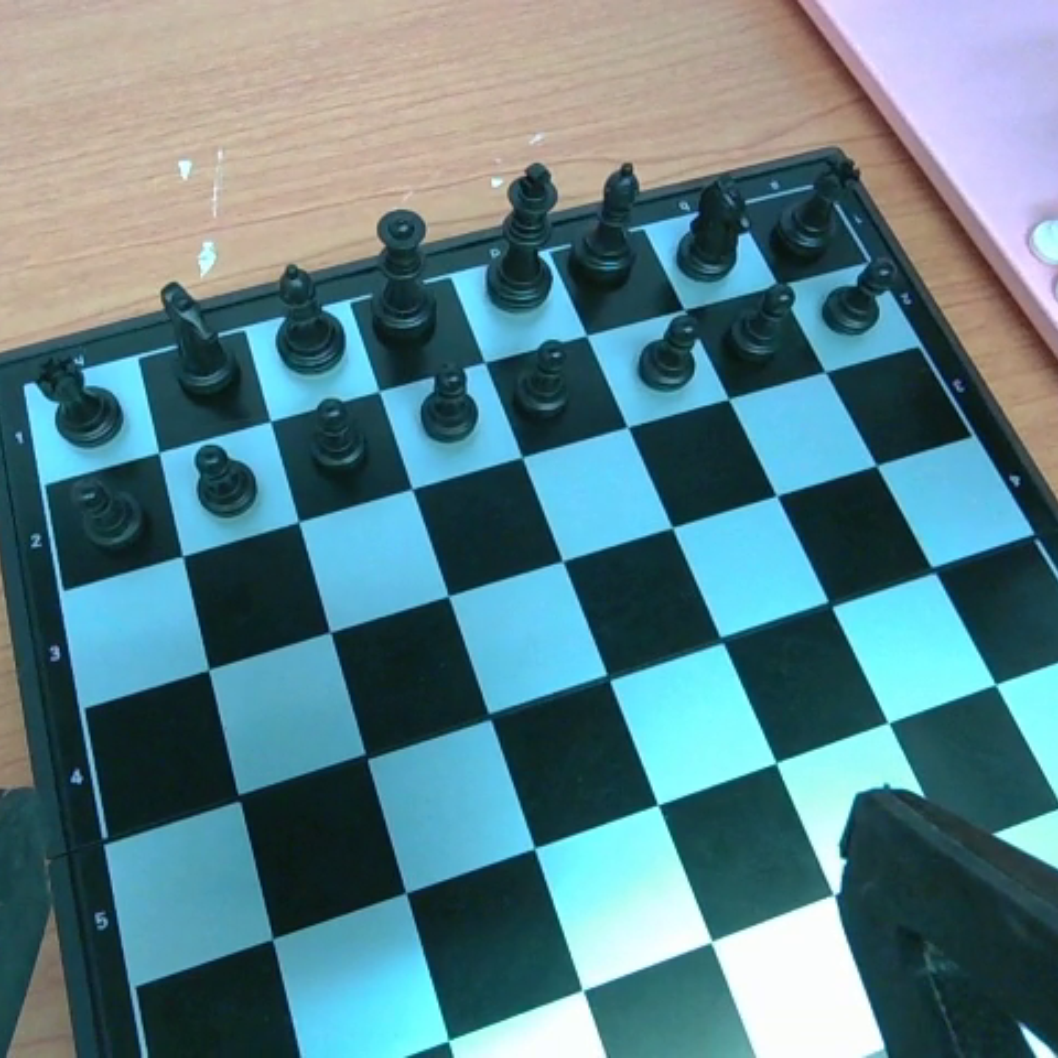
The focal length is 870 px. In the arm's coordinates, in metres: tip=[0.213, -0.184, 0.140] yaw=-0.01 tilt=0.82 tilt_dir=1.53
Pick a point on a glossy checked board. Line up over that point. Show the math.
Glossy checked board: pixel (470, 750)
Spot straight below the gripper: (426, 863)
Offset right in the picture ≈ 0.011 m
Offset up in the picture ≈ 0.026 m
Picture right, in the arm's axes = (cos(yaw), sin(yaw)) = (cos(-0.01), sin(-0.01)) = (1.000, -0.010)
Picture up, in the arm's axes = (-sin(yaw), cos(yaw)) = (0.010, 1.000)
Move = offset right × picture right + offset up × picture up = 0.011 × (1.000, -0.010) + 0.026 × (0.010, 1.000) = (0.011, 0.026) m
Target = tip + move = (0.213, -0.184) + (0.011, 0.026) = (0.224, -0.158) m
Length of the move = √(0.011² + 0.026²) = 0.028 m
Lined up before the move (within 0.02 m)? 0.028 ≥ 0.02, so no
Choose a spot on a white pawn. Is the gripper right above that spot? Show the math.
White pawn: pixel (1056, 241)
Spot straight below the gripper: (426, 863)
Offset right in the picture ≈ 0.206 m
Offset up in the picture ≈ 0.192 m
Picture right, in the arm's axes = (cos(yaw), sin(yaw)) = (cos(-0.01), sin(-0.01)) = (1.000, -0.010)
Picture up, in the arm's axes = (-sin(yaw), cos(yaw)) = (0.010, 1.000)
Move = offset right × picture right + offset up × picture up = 0.206 × (1.000, -0.010) + 0.192 × (0.010, 1.000) = (0.208, 0.190) m
Target = tip + move = (0.213, -0.184) + (0.208, 0.190) = (0.421, 0.006) m
Length of the move = √(0.208² + 0.190²) = 0.282 m
Lined up (within 0.02 m)? 0.282 ≥ 0.02, so no
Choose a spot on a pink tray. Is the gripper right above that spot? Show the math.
Pink tray: pixel (1012, 98)
Spot straight below the gripper: (426, 863)
Offset right in the picture ≈ 0.210 m
Offset up in the picture ≈ 0.259 m
Picture right, in the arm's axes = (cos(yaw), sin(yaw)) = (cos(-0.01), sin(-0.01)) = (1.000, -0.010)
Picture up, in the arm's axes = (-sin(yaw), cos(yaw)) = (0.010, 1.000)
Move = offset right × picture right + offset up × picture up = 0.210 × (1.000, -0.010) + 0.259 × (0.010, 1.000) = (0.213, 0.257) m
Target = tip + move = (0.213, -0.184) + (0.213, 0.257) = (0.426, 0.073) m
Length of the move = √(0.213² + 0.257²) = 0.334 m
Lined up (within 0.02 m)? 0.334 ≥ 0.02, so no
